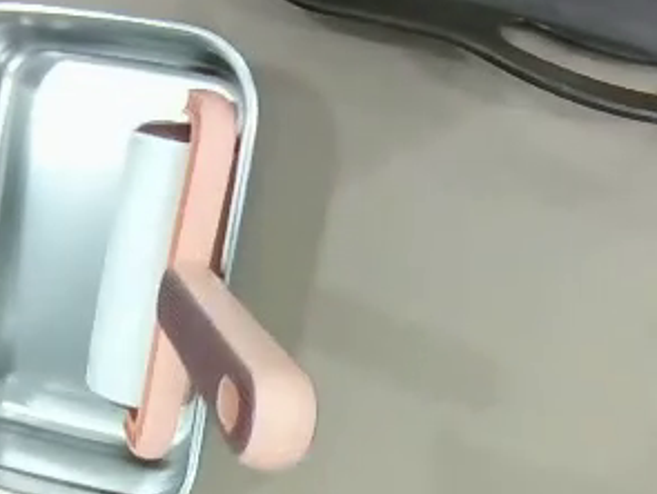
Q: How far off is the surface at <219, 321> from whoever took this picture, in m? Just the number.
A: 0.211
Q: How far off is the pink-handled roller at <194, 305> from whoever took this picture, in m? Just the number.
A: 0.228
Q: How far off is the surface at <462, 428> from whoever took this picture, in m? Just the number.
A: 0.333
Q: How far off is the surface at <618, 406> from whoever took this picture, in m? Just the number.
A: 0.328
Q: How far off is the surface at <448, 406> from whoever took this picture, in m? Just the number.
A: 0.333
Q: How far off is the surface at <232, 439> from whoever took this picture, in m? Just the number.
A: 0.178
